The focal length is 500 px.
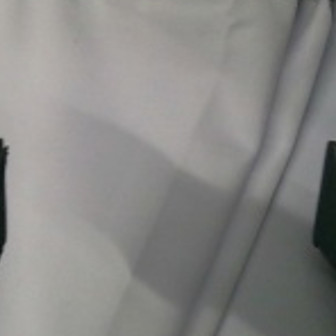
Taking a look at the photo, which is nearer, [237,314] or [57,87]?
[237,314]

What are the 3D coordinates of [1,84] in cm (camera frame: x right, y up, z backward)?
(-5.6, 2.8, -15.8)

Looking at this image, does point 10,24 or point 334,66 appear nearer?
point 334,66

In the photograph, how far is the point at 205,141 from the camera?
130 mm

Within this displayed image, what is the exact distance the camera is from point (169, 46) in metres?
0.140

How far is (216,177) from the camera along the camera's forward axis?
12.6 cm

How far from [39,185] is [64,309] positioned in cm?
3.6

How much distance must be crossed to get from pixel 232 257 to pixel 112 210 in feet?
0.112

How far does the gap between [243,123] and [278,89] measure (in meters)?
0.012

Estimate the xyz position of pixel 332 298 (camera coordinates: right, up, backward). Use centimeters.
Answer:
(3.5, -2.8, -11.2)

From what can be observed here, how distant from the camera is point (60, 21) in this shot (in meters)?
0.153

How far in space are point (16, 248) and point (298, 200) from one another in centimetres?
7.7

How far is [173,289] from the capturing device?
4.78 inches

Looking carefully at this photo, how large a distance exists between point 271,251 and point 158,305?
3.0 cm

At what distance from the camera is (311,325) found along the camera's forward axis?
0.365 ft

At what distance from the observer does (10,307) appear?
133 mm

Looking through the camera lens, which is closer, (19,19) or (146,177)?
(146,177)

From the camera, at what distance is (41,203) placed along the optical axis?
5.52 inches

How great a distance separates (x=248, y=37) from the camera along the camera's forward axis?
13.0 cm

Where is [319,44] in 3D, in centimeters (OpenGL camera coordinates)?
(3.8, 3.1, -12.7)

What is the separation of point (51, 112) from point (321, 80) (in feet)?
0.254
